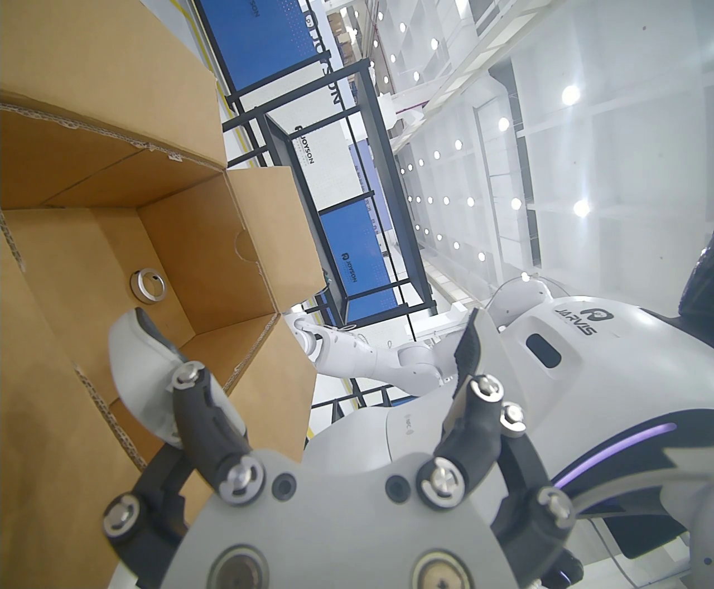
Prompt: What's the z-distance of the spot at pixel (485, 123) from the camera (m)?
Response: 4.96

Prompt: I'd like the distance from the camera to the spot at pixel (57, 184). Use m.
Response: 0.23

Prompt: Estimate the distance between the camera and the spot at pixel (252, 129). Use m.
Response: 2.75

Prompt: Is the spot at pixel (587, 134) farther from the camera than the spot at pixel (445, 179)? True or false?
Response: False

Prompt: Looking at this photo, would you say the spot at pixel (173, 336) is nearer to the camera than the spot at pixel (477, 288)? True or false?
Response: True

